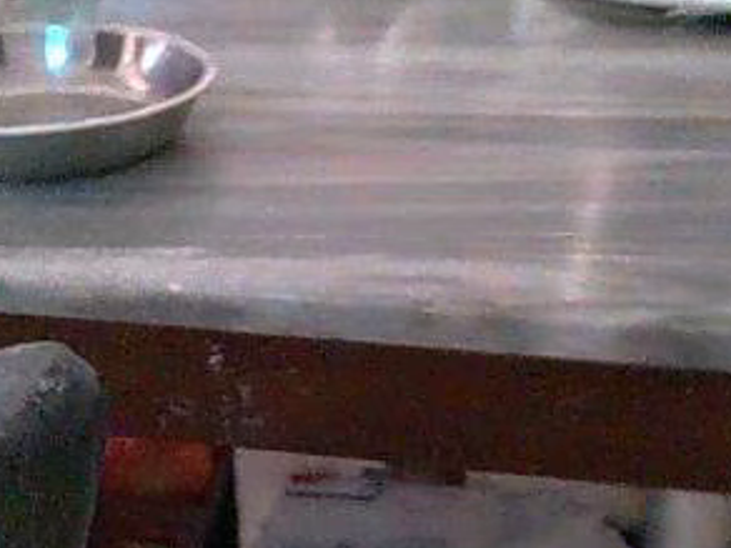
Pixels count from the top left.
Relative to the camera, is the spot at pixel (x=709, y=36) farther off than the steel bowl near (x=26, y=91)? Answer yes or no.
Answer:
yes
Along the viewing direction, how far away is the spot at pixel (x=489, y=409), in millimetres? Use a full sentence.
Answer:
Measured from the camera, the spot at pixel (x=489, y=409) is 333 mm away.
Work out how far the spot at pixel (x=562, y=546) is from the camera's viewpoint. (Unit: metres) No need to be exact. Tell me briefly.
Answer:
The depth of the spot at pixel (x=562, y=546) is 0.88 m.
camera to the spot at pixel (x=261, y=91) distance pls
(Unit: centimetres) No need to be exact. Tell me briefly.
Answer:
The spot at pixel (x=261, y=91) sits 51 cm from the camera.
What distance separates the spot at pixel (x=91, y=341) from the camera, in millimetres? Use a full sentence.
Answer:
Along the camera's viewing axis, the spot at pixel (x=91, y=341) is 335 mm out.
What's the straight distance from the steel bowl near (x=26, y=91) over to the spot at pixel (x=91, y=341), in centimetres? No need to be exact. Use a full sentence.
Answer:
The distance separating the steel bowl near (x=26, y=91) and the spot at pixel (x=91, y=341) is roughly 20 cm.
